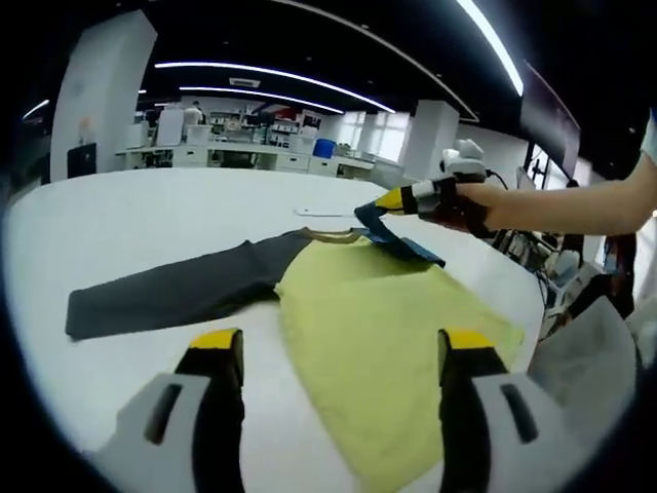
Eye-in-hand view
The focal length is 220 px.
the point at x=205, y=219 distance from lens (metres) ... 0.406
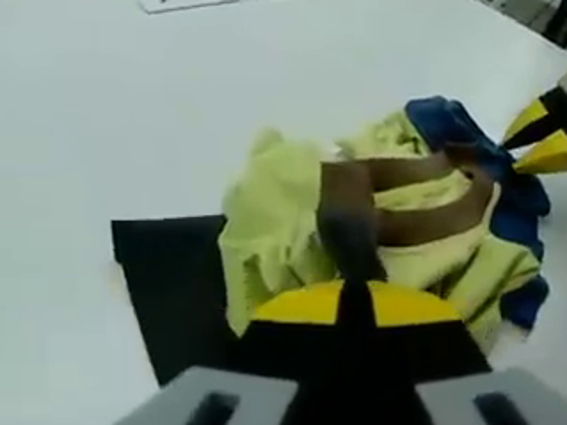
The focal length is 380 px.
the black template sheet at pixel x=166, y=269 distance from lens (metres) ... 0.188
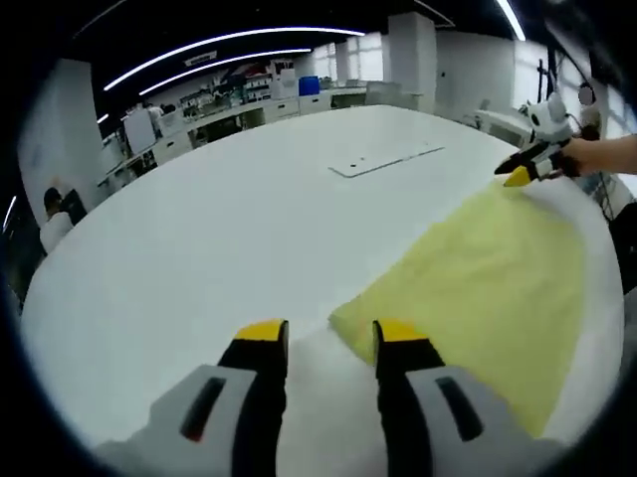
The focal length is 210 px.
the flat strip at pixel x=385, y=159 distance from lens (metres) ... 0.359
